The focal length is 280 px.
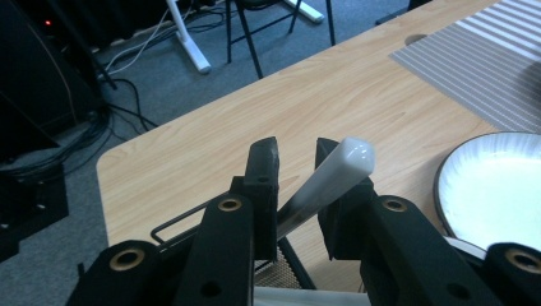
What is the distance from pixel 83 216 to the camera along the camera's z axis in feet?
3.501

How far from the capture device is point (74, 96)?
4.016 ft

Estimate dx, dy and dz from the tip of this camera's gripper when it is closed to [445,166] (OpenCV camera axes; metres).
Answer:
(0.170, 0.006, 0.169)

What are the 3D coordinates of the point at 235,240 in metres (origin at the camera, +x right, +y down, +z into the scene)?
(-0.008, 0.019, 0.060)

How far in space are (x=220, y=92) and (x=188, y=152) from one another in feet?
3.505

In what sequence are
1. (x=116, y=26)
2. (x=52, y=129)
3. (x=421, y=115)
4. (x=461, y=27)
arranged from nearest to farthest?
1. (x=421, y=115)
2. (x=461, y=27)
3. (x=52, y=129)
4. (x=116, y=26)

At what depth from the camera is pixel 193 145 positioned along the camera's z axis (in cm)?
39.9

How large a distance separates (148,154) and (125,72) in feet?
4.921

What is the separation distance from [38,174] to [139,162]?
1104 mm

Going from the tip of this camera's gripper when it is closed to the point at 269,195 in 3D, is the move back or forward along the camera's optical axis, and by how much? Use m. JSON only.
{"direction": "back", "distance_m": 0.037}

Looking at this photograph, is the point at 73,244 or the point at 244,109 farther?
the point at 73,244

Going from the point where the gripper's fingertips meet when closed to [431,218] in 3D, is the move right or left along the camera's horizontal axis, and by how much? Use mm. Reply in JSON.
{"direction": "right", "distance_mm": 160}

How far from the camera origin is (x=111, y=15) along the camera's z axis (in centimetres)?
169.9

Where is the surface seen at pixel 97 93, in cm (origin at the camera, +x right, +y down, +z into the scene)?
(-85.4, -29.6, 135.9)

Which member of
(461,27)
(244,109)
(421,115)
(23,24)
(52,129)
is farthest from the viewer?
(52,129)

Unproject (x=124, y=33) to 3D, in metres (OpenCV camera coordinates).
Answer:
(-0.958, -0.786, 1.802)

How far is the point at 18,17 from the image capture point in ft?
3.047

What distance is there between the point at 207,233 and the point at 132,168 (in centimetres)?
37.4

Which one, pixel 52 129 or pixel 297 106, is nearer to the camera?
pixel 297 106

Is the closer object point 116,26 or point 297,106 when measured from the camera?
point 297,106

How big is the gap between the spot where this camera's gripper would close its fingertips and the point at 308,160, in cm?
24.6

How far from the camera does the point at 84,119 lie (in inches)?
52.81

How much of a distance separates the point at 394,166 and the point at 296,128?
138mm

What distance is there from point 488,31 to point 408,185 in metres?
0.348

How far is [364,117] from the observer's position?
386 millimetres

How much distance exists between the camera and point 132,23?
179.5 centimetres

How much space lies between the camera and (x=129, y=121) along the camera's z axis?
4.495ft
